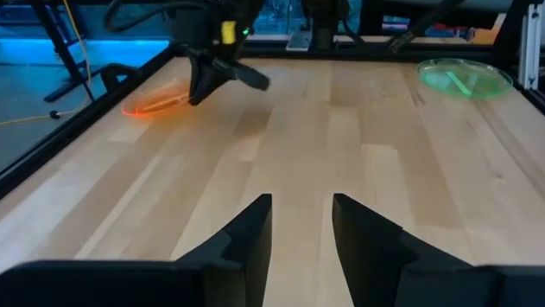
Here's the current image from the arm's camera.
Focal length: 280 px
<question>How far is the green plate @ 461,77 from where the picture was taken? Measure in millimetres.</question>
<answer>516 millimetres</answer>
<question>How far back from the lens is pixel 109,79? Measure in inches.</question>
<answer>22.7 inches</answer>
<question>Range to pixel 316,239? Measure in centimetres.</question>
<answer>27.3 centimetres</answer>
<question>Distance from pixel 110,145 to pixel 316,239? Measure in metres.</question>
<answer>0.330 metres</answer>
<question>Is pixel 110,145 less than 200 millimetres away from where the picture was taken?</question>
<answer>no</answer>
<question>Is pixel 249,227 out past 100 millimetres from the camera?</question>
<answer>no</answer>
